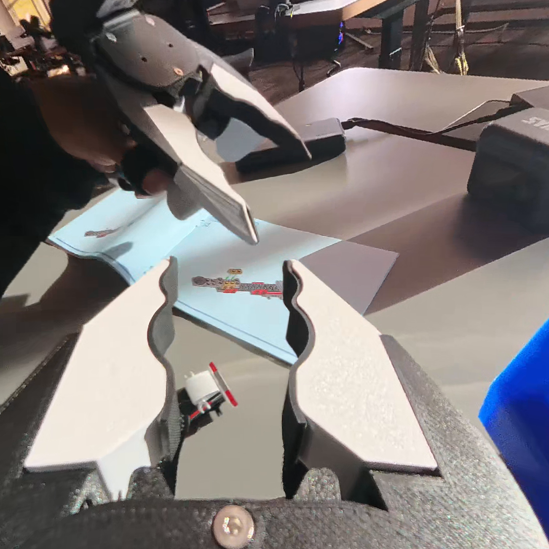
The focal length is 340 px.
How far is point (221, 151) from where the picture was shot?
301 millimetres

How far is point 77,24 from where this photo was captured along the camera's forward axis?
0.197m

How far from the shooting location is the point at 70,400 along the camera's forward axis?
2.62 inches

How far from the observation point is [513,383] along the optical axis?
0.140 m

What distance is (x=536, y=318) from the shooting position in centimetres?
22.5

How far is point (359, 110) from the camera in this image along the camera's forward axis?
1.639 feet

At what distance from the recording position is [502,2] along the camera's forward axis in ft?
8.429

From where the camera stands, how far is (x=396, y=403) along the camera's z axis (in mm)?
77

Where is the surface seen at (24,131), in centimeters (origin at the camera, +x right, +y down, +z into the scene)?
(-17.4, -9.8, 21.9)

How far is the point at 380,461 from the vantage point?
0.065 meters

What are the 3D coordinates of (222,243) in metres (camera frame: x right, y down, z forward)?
(-0.054, -0.028, 0.325)

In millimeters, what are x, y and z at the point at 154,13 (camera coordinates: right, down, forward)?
(-408, -847, 1123)
